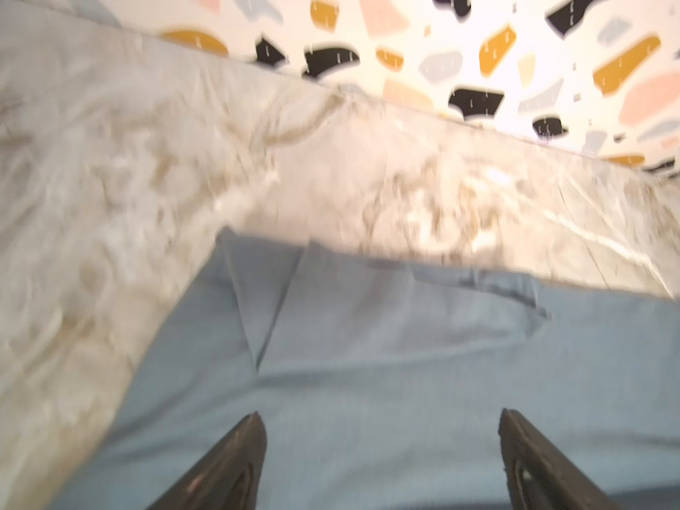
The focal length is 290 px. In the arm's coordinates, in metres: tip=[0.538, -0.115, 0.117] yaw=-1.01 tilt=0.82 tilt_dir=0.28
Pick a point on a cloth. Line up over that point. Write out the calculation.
Cloth: at (378, 358)
Where the gripper would land: (335, 400)
Error right in the picture ~ 0.028 m
Error up in the picture ~ 0.025 m
Picture right, in the arm's axes = (cos(yaw), sin(yaw)) = (cos(-1.01), sin(-1.01)) = (0.532, -0.847)
Picture up, in the arm's axes = (-sin(yaw), cos(yaw)) = (0.847, 0.532)
Move = error right * picture right + error up * picture up = 0.028 * (0.532, -0.847) + 0.025 * (0.847, 0.532) = (0.036, -0.010) m
Goal = tip + move = (0.538, -0.115) + (0.036, -0.010) = (0.574, -0.125) m
Distance to move = sqrt(0.036**2 + (-0.010)**2) = 0.037 m
Already lined up (within 0.02 m)? 0.037 >= 0.02, so no
